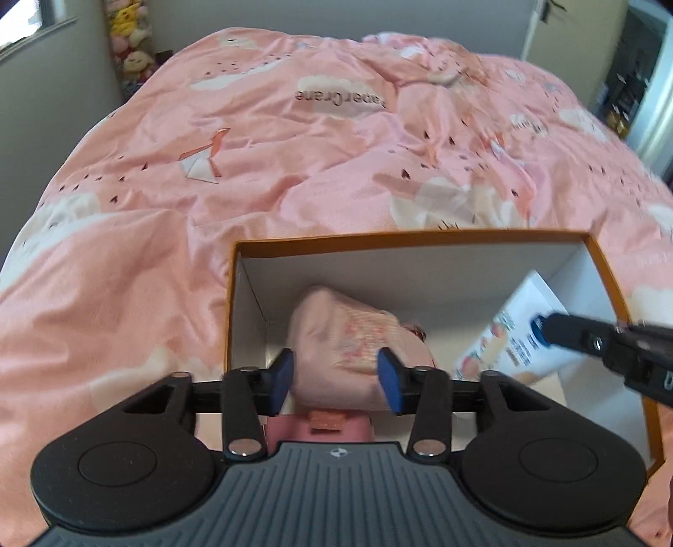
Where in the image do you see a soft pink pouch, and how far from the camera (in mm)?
(336, 332), 210 mm

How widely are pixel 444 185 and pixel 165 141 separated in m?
0.433

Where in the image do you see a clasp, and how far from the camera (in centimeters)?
[328, 423], 19.8 centimeters

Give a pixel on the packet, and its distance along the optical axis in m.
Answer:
(515, 319), 0.175 m

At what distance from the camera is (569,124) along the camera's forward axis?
0.647m

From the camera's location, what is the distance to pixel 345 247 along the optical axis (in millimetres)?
204

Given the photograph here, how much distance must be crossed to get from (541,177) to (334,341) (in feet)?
1.318

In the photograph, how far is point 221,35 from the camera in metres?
0.729

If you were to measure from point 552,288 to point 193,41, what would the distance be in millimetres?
2122

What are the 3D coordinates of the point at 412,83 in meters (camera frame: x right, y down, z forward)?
(0.154, -0.416, 0.551)

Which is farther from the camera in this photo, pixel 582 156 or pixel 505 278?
pixel 582 156

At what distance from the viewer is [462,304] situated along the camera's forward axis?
0.299 meters

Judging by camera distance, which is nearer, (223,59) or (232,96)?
(232,96)

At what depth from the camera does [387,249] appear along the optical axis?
0.210 meters

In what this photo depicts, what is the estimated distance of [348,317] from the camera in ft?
0.725

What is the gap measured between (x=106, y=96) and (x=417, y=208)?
1.995m

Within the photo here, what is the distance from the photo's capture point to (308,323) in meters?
0.210

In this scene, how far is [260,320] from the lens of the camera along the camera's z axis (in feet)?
0.812

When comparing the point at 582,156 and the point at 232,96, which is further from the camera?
the point at 582,156

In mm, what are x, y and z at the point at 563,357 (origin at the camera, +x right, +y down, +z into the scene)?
(131, 44, 146)

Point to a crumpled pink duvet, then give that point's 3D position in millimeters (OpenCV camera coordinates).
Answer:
[252, 168], at (-111, -146, 377)
